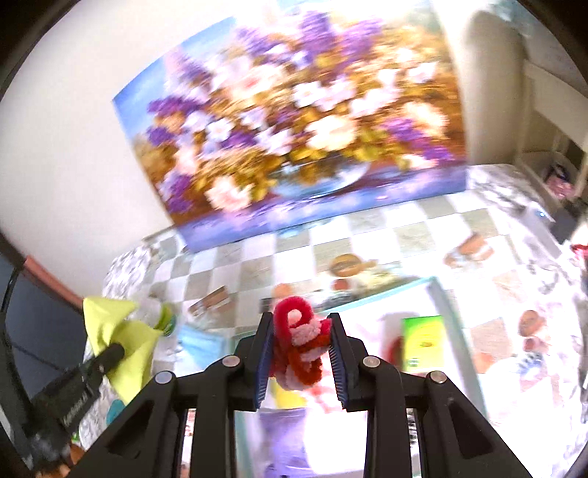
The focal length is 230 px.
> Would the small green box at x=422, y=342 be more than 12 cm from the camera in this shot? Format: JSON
{"estimate": true}
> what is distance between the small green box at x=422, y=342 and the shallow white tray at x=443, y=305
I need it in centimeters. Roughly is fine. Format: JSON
{"estimate_cm": 7}
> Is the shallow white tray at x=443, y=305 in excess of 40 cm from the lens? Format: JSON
{"estimate": false}
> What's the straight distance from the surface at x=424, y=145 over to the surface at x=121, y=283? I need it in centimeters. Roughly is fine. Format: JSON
{"estimate_cm": 82}
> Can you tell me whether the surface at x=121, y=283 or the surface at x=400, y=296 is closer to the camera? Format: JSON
{"estimate": "surface at x=400, y=296"}
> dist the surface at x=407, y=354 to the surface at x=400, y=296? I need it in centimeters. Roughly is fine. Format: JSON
{"estimate_cm": 9}
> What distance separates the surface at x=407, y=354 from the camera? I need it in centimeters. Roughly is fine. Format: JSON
{"estimate_cm": 20}
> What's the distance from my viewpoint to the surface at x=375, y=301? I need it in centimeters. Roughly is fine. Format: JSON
{"estimate_cm": 28}
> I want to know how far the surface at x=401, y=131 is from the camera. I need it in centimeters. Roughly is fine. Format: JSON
{"estimate_cm": 28}
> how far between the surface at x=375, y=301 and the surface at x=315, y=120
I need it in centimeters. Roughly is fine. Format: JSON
{"estimate_cm": 27}
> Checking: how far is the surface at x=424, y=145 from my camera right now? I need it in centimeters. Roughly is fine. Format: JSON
{"estimate_cm": 29}
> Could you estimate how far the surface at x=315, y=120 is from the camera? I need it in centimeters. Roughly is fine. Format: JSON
{"estimate_cm": 29}
